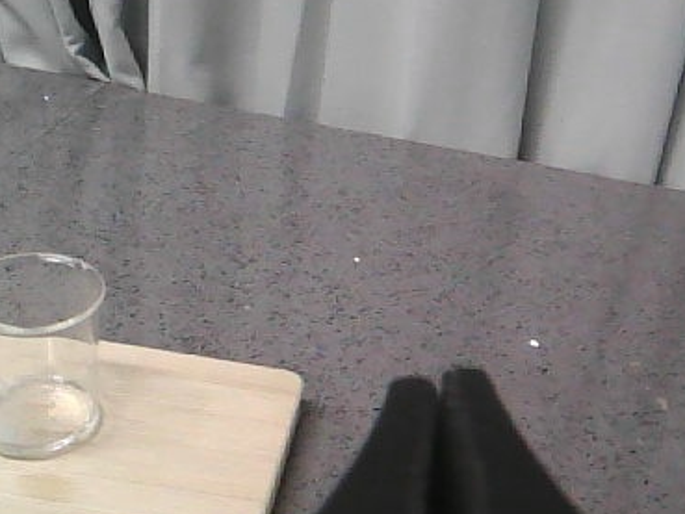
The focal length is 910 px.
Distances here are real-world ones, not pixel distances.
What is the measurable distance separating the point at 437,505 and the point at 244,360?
35.6 centimetres

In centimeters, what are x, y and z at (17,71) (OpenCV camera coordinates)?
(-24.3, -14.1, 71.5)

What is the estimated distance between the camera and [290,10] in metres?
0.685

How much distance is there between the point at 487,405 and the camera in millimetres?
104

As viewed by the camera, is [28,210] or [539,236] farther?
[539,236]

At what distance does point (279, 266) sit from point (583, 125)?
0.946 feet

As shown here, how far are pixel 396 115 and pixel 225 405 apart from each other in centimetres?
37.1

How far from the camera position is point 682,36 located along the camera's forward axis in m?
0.622

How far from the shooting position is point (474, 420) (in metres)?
0.100

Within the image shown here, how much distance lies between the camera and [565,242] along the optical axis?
0.586m

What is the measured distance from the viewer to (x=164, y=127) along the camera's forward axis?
66.3cm

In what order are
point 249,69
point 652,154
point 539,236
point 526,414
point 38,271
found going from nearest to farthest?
point 38,271
point 526,414
point 539,236
point 652,154
point 249,69

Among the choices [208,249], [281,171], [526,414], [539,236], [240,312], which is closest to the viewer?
[526,414]

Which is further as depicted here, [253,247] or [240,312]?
[253,247]

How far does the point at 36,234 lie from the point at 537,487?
1.559 ft

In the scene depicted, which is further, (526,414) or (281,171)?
(281,171)

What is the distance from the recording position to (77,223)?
1.770ft

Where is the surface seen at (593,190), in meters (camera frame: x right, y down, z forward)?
(0.186, -0.049, 0.659)

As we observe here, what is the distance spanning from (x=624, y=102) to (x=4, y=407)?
1.569ft

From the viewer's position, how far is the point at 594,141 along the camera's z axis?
2.230 ft

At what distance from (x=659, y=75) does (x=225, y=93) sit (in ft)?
1.097

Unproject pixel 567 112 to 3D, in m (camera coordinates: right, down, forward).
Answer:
(0.171, -0.111, 0.677)

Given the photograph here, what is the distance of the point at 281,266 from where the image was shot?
0.523 metres
